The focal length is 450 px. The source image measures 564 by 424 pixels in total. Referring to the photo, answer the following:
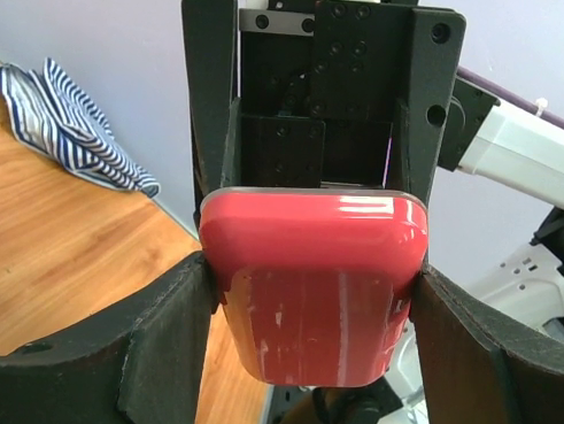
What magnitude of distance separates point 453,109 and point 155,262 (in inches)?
15.64

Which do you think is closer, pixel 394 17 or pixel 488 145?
pixel 394 17

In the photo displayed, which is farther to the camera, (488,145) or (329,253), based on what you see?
(488,145)

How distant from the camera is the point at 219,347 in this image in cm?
52.8

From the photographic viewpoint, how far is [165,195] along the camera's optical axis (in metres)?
0.749

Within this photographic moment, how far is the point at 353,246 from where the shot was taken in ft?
0.387

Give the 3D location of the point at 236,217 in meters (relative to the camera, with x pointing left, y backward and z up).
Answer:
(0.012, -0.120, -0.002)

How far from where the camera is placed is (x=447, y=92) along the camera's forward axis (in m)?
0.176

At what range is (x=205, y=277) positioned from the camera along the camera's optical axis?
0.130m

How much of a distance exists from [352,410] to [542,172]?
0.267 meters

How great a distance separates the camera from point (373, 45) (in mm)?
188

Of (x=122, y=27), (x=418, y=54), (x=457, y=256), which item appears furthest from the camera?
(x=457, y=256)

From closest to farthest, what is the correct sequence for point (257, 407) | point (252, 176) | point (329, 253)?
point (329, 253), point (252, 176), point (257, 407)

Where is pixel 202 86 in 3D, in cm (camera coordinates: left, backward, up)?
(3.1, -17.7, 4.9)

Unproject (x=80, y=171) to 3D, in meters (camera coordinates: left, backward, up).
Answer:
(0.242, -0.562, 0.049)

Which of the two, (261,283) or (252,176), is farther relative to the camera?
(252,176)

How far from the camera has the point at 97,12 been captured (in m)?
0.681

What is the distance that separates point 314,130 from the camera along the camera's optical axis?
0.206m

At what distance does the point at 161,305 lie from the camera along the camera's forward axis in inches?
4.01

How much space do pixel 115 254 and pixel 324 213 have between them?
0.444m

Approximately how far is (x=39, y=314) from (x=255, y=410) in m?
0.240

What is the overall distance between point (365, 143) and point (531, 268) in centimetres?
28.1
